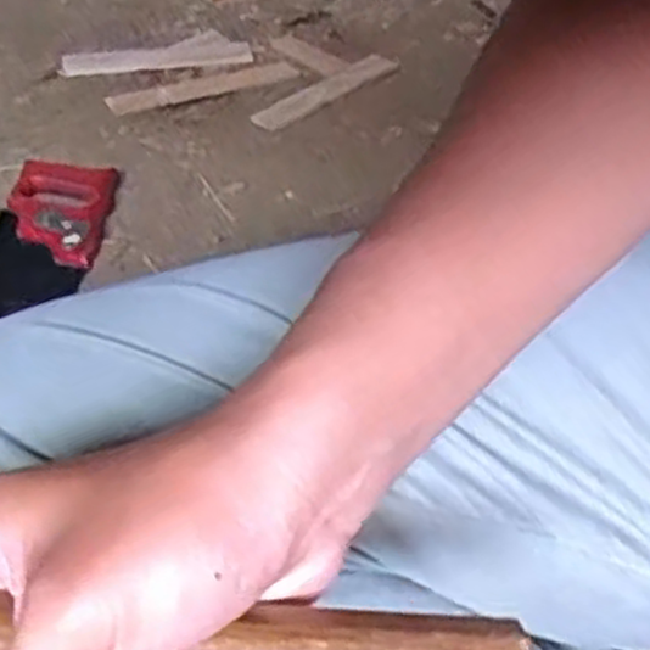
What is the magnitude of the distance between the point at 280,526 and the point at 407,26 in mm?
1004

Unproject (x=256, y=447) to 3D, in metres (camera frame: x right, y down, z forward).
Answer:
(-0.017, 0.031, 0.236)

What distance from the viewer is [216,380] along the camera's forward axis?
353mm

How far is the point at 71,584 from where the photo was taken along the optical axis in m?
0.22

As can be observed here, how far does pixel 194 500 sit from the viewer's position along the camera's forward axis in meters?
0.23

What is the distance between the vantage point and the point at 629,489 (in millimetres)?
353

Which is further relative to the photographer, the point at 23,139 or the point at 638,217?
the point at 23,139

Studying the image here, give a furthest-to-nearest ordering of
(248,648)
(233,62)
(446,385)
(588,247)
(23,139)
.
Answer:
(233,62) → (23,139) → (588,247) → (446,385) → (248,648)

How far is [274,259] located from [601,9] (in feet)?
0.54

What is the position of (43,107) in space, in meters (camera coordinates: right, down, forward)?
(-0.295, -0.228, 0.974)

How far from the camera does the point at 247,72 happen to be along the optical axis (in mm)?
1031

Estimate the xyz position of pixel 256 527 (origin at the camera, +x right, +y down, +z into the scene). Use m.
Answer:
(-0.017, 0.050, 0.231)

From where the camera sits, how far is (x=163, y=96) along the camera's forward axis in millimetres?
984

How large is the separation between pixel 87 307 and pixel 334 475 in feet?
0.56

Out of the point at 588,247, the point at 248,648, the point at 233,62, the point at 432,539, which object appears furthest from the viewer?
the point at 233,62

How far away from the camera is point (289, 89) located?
1.00m

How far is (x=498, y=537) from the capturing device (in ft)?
1.18

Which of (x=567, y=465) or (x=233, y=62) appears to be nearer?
(x=567, y=465)

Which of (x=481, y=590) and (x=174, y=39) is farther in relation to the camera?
(x=174, y=39)

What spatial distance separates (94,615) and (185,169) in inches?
27.84

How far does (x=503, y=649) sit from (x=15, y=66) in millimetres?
968

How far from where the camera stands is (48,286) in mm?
738

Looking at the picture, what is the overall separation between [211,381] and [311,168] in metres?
0.55
